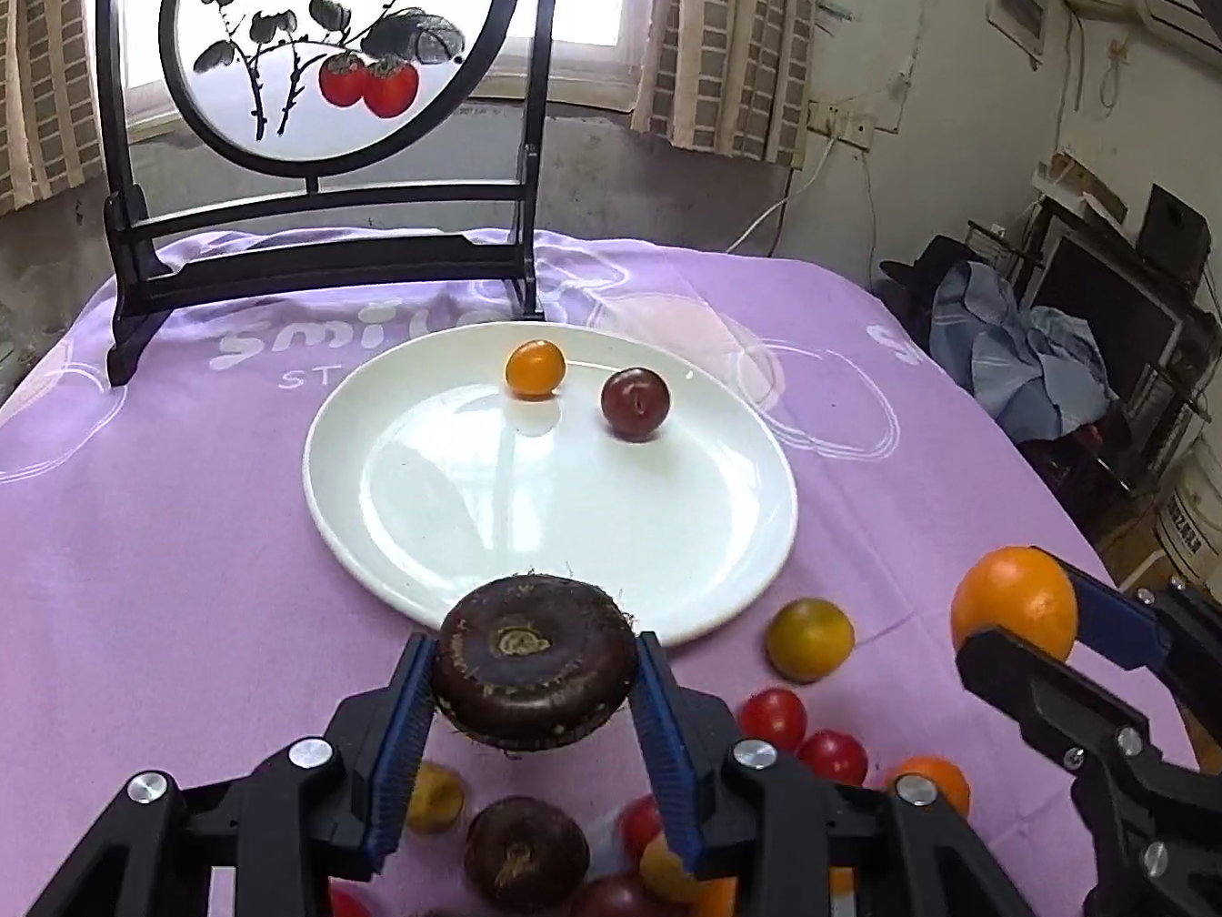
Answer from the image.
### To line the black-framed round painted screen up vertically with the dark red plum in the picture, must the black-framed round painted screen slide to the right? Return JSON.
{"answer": "yes"}

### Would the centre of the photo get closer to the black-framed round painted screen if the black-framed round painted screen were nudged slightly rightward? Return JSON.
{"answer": "yes"}

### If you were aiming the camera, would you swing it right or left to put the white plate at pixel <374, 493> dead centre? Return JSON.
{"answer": "left"}

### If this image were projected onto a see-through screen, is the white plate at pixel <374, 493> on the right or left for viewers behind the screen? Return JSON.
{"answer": "right"}

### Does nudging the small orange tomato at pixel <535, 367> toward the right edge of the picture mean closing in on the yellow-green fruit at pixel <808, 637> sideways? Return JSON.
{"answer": "yes"}

